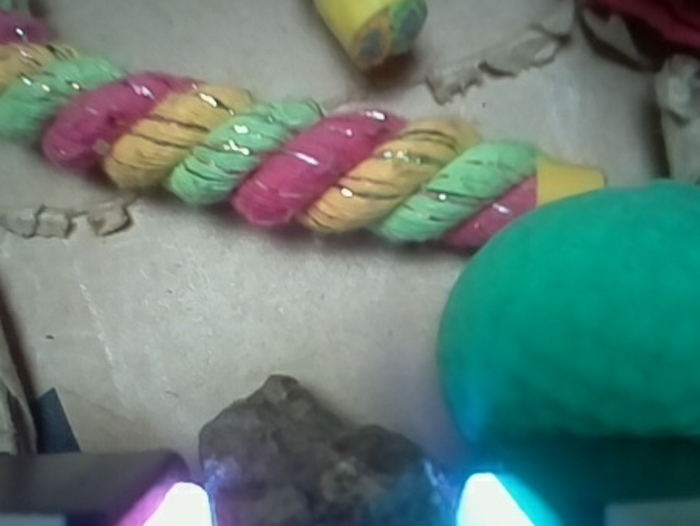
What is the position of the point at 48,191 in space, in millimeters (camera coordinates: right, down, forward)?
(-69, -17, 113)

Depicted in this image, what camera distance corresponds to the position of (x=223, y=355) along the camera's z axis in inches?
4.16

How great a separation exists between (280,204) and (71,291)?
0.06 meters

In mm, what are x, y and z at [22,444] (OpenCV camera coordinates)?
(-70, 38, 99)

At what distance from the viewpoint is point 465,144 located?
90 mm

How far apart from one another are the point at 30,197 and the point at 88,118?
0.118ft

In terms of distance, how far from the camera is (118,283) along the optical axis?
0.358ft

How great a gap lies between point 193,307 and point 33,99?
0.05 metres

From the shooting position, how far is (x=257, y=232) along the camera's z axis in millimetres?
109

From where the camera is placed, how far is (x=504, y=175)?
0.09 metres

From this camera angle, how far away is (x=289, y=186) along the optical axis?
88mm

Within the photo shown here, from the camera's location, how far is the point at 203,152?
9.0 centimetres

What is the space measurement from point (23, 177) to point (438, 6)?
0.10 metres

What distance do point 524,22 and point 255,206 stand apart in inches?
2.63

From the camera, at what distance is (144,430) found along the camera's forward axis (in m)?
0.10

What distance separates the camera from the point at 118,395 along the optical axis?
0.10m

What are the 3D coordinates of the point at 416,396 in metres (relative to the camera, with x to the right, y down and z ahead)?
(0.013, 0.027, 0.102)
